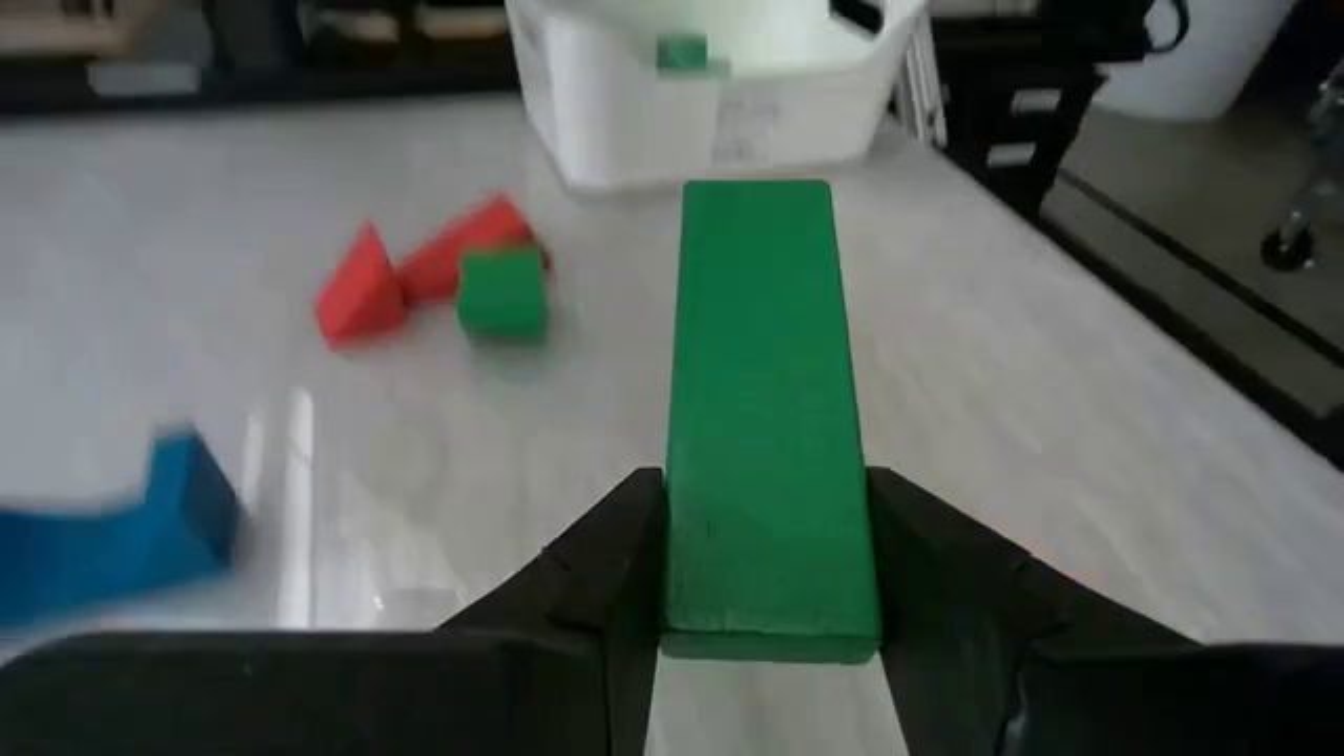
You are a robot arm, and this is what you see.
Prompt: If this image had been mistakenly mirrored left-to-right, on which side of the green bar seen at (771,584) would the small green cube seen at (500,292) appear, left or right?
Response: right

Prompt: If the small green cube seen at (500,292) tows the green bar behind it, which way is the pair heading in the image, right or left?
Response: left

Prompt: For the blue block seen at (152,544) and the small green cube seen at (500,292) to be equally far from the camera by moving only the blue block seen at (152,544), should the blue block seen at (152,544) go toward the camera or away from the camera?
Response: away from the camera

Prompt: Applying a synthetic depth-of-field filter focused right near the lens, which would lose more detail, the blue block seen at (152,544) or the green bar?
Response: the blue block

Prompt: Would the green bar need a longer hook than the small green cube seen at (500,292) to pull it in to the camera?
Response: no

